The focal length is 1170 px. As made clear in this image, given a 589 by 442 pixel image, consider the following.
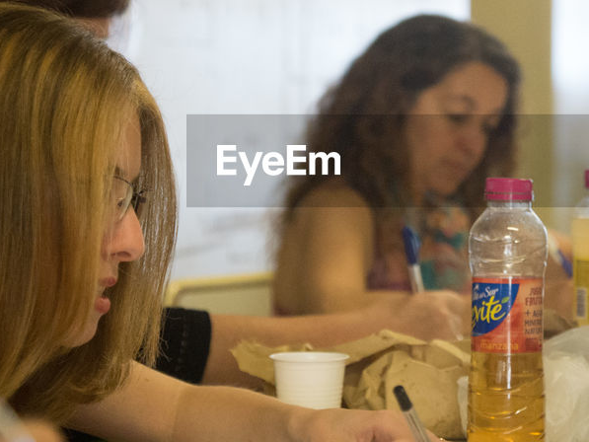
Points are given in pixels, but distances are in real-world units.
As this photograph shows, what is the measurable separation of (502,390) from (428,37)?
4.69 ft

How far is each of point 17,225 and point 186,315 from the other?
2.48 feet

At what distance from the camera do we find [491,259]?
1222mm

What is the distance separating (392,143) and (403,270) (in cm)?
26

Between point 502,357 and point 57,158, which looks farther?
point 502,357

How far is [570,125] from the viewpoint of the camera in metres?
5.74

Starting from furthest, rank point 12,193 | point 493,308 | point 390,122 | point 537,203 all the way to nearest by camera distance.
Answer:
point 537,203, point 390,122, point 493,308, point 12,193

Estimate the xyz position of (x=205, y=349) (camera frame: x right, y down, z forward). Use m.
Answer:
(-0.12, 0.17, 1.58)

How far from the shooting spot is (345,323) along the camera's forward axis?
1.64 metres

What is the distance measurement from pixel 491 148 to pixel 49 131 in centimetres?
175

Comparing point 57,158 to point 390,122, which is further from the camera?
point 390,122

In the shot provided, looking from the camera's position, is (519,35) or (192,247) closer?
(192,247)

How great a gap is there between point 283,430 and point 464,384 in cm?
18

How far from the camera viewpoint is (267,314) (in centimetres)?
232

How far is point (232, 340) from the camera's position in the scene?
1.60 meters

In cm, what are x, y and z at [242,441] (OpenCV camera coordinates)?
(-5, 21, 113)

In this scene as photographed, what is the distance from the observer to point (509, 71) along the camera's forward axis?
247 cm

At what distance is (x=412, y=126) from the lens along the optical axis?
2.36 metres

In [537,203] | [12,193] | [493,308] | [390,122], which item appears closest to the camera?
[12,193]

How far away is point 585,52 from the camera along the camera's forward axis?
231 inches

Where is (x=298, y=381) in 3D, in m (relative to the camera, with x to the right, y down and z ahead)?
(0.00, 0.16, 1.18)

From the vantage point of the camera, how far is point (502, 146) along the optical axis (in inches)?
98.6

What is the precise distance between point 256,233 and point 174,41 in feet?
1.93
